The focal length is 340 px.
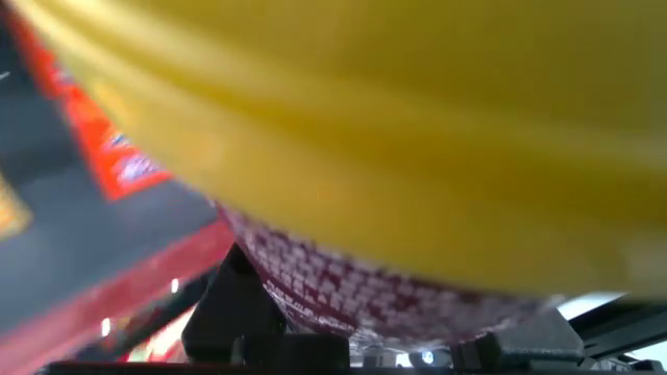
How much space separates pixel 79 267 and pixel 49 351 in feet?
0.214

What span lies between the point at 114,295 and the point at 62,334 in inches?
1.67

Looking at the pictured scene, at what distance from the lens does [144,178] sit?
0.342m

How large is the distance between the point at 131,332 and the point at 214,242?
0.299 metres

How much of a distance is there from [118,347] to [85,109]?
0.402 metres

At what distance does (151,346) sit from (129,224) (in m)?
0.278

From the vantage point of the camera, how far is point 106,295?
0.281 meters

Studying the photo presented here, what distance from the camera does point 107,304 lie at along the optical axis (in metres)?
0.286

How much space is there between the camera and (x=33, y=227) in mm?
292

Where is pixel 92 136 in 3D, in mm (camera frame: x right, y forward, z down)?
(-197, 280, -45)

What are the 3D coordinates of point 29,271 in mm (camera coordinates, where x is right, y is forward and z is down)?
(-237, 267, 63)

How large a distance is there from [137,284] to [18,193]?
0.140 metres

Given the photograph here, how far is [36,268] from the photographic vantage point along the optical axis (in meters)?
0.270

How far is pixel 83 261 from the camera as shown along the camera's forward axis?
11.13 inches

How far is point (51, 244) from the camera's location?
11.27 inches

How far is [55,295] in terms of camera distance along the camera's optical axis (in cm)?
26.0

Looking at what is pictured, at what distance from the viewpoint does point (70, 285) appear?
268mm

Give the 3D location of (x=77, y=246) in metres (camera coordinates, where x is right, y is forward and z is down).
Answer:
(-0.217, 0.290, 0.047)
